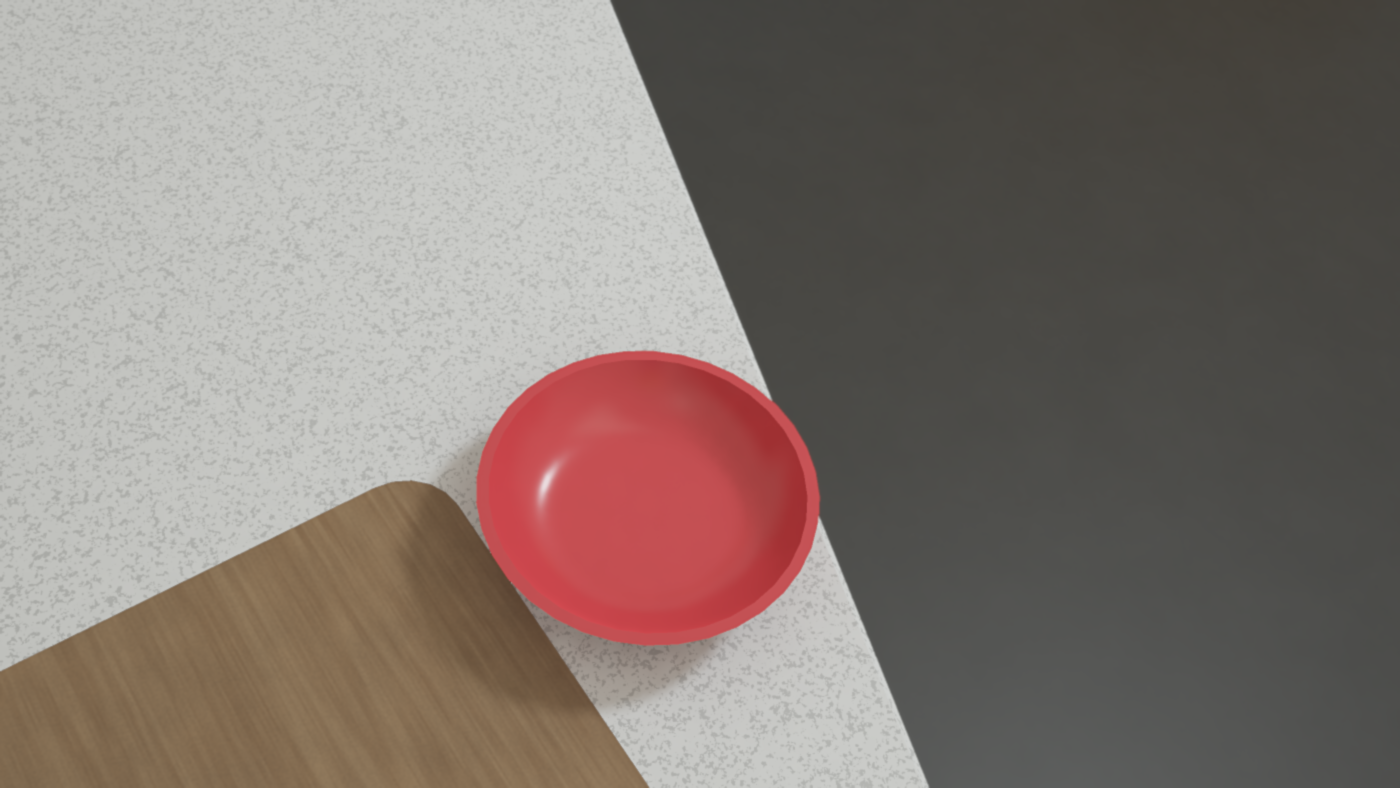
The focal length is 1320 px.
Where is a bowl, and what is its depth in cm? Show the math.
Position in the image: (647, 497)
Opposite edges: (476, 498), (818, 498)
Span in pixels = 818 - 476 = 342 px
Real span ~ 8.4 cm
Depth = focal length * real span / span in pixels = 1320 * 8.4 / 342 = 32.4 cm
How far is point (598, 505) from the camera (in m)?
0.336
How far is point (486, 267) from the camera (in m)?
0.383
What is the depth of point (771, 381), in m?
1.195
